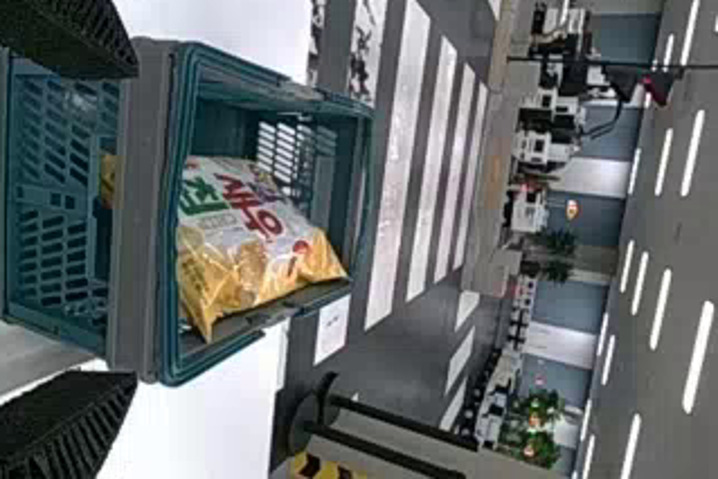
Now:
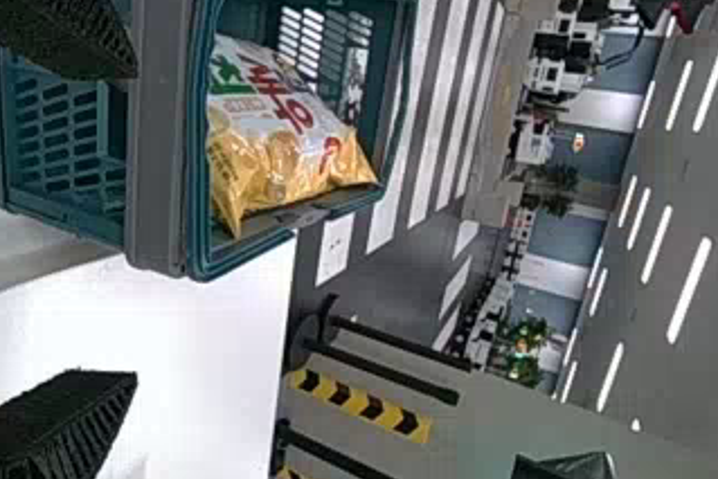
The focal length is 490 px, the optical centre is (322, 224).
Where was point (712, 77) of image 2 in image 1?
[692, 145]
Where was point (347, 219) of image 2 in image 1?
[344, 295]
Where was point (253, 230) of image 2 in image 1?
[224, 333]
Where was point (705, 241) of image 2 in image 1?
[708, 306]
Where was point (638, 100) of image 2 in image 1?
[626, 166]
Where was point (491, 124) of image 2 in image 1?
[484, 195]
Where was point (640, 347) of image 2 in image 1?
[657, 418]
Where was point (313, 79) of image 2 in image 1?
[288, 184]
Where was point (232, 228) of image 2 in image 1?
[204, 333]
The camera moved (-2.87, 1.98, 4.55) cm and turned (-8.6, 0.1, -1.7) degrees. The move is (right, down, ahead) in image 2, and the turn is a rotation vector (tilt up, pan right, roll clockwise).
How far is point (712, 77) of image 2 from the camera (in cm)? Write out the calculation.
Match in image 1: (692, 145)
Lens distortion: small
With the camera's turn undone = (692, 145) rotated by (8.6, -0.1, 1.7) degrees = (707, 79)
Shift in x = 707 - 712 = -5 px, too small to triangulate
Depth ~ 690.8 cm
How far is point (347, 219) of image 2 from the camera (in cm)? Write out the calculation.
Match in image 1: (344, 295)
Lens distortion: small
With the camera's turn undone = (344, 295) rotated by (8.6, -0.1, 1.7) degrees = (342, 222)
Shift in x = 342 - 347 = -5 px, too small to triangulate
Depth ~ 290.4 cm
